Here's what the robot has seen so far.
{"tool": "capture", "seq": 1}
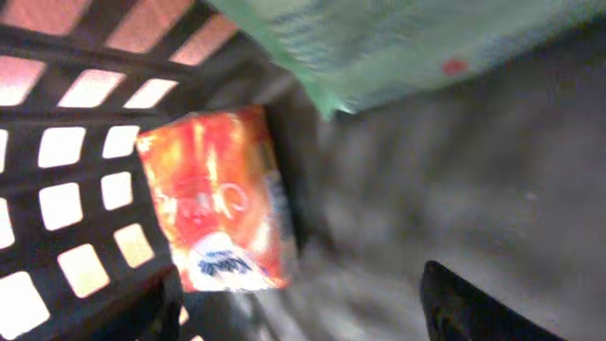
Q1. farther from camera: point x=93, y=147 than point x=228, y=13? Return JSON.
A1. {"answer": true}

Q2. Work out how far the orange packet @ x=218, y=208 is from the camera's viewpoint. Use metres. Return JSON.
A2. {"answer_m": 0.125}

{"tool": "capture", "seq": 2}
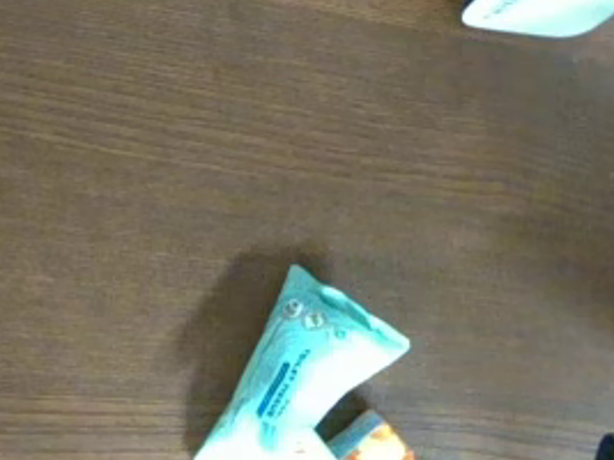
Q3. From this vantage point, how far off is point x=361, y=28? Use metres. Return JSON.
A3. {"answer_m": 0.467}

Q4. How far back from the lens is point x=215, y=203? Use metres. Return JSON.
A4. {"answer_m": 0.437}

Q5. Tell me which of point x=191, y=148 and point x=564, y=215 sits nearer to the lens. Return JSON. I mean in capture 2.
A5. {"answer": "point x=191, y=148"}

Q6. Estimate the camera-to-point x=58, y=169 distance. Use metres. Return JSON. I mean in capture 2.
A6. {"answer_m": 0.412}

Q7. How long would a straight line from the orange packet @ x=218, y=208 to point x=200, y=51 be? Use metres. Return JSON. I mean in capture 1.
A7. {"answer_m": 0.060}

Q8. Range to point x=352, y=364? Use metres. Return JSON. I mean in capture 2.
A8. {"answer_m": 0.410}

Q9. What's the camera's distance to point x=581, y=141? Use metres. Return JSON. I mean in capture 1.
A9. {"answer_m": 0.095}

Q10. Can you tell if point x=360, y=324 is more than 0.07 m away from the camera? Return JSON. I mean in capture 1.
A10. {"answer": true}

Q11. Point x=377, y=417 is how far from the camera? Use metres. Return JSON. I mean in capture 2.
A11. {"answer_m": 0.440}

